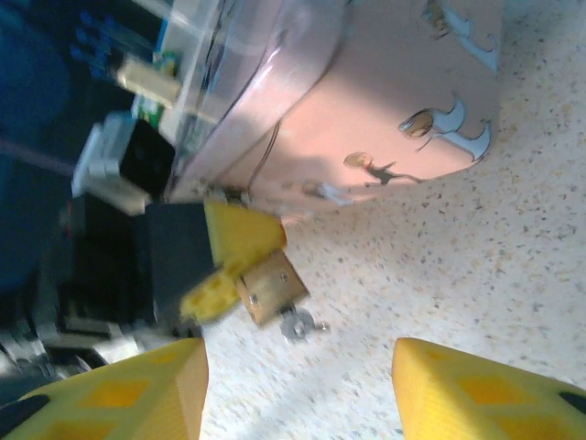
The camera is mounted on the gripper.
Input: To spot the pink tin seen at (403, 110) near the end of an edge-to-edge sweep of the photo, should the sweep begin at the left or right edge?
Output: left
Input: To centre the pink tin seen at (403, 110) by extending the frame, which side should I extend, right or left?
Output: right
